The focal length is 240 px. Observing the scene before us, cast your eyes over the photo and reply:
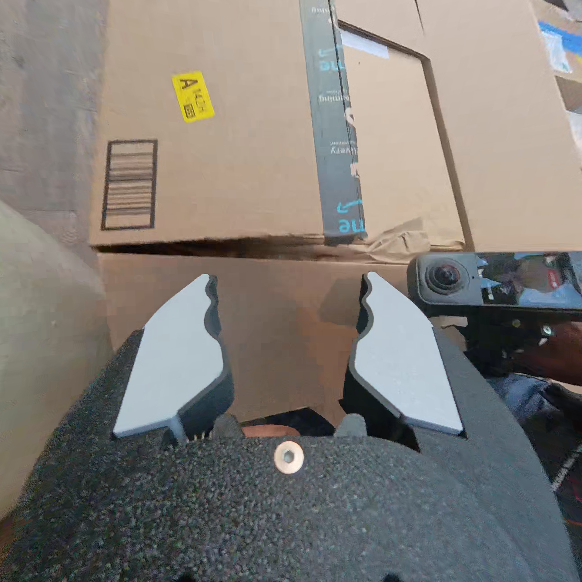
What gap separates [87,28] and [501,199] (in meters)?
1.743

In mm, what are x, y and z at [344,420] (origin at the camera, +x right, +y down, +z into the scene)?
(13, 32, 60)

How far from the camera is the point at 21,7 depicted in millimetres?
1005

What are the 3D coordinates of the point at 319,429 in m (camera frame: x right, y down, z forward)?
(0.035, 0.174, 0.306)

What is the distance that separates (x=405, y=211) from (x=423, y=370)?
0.922 feet

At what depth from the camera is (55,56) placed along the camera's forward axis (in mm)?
1012

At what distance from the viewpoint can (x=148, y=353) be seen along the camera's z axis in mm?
78

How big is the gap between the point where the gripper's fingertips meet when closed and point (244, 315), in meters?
0.095

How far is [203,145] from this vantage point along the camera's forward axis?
0.198 metres

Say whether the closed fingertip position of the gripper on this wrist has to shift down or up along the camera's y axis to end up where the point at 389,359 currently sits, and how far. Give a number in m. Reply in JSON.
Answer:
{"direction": "down", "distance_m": 0.031}

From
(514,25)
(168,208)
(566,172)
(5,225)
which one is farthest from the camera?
(514,25)

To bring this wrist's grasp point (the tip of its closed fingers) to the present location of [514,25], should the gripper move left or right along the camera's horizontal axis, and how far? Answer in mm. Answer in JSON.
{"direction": "right", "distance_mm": 386}

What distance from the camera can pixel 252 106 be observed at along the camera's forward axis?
0.679 feet

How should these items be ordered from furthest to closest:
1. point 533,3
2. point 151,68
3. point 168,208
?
1. point 533,3
2. point 151,68
3. point 168,208

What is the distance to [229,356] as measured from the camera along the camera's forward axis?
22.3cm

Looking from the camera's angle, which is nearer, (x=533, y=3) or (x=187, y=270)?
(x=187, y=270)

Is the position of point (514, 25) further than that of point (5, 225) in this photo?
Yes

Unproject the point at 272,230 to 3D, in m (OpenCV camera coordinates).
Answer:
(-0.014, -0.046, 0.186)

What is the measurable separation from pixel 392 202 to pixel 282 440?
1.022 ft

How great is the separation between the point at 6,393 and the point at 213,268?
0.235m

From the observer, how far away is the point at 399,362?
75mm

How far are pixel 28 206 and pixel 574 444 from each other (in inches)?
57.64

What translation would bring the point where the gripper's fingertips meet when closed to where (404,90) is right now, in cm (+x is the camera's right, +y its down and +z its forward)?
(16.4, -27.9, 20.8)

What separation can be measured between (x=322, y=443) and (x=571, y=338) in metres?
0.247

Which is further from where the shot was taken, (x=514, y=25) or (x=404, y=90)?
(x=514, y=25)

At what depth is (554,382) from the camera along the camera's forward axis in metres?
0.302

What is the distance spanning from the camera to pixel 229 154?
0.197 m
